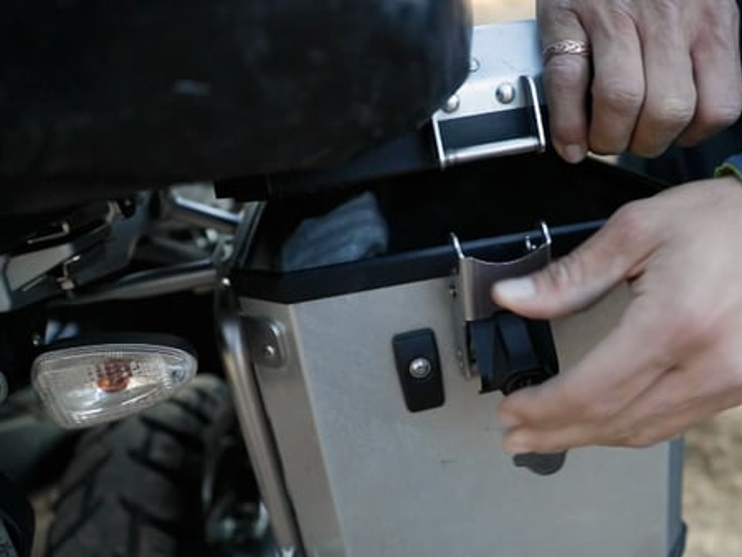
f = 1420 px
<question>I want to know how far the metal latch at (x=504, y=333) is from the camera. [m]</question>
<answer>0.643 metres</answer>
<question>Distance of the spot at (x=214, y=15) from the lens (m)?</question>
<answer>0.474 metres</answer>
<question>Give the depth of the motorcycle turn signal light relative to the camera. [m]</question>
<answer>0.657 metres</answer>
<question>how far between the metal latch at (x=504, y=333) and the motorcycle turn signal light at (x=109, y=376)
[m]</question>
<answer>0.185 metres</answer>
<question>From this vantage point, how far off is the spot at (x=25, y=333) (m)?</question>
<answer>0.669 metres</answer>
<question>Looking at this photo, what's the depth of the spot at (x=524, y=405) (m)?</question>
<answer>0.608 metres</answer>
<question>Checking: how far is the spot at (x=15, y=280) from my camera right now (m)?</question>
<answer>0.637 metres</answer>
